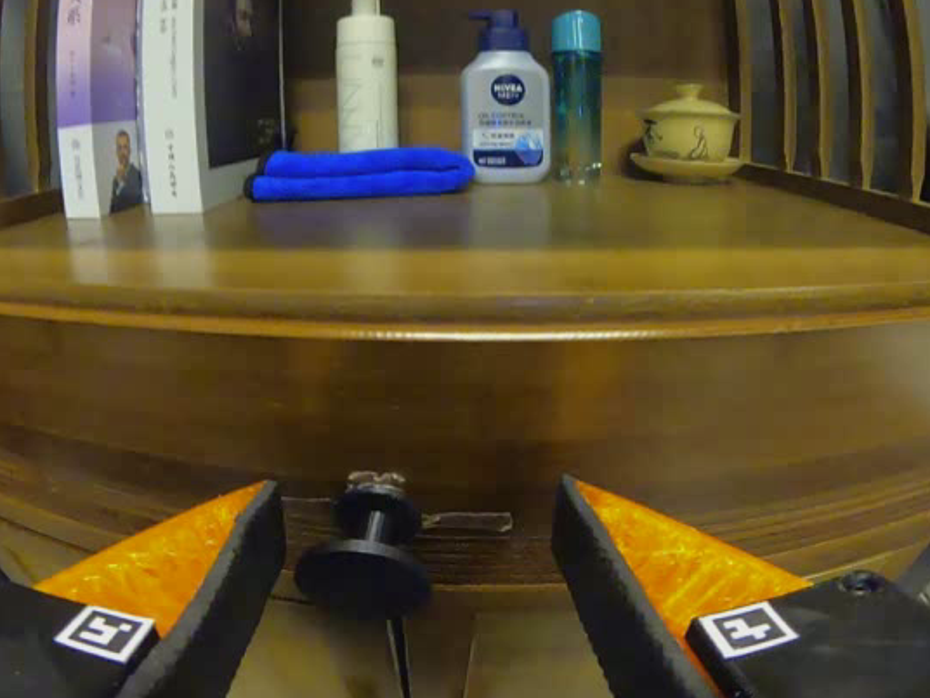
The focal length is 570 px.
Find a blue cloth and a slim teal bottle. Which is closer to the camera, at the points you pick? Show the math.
Blue cloth: at (379, 172), depth: about 33.6 cm
Slim teal bottle: at (578, 160), depth: about 38.7 cm
Compare the depths: 33.6 < 38.7
Closer: blue cloth
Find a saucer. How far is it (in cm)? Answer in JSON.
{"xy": [679, 169], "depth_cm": 37.3}
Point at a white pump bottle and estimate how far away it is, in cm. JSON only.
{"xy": [363, 30], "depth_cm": 36.7}
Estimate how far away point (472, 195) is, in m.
0.326
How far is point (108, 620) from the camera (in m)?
0.060
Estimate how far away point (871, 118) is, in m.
0.255
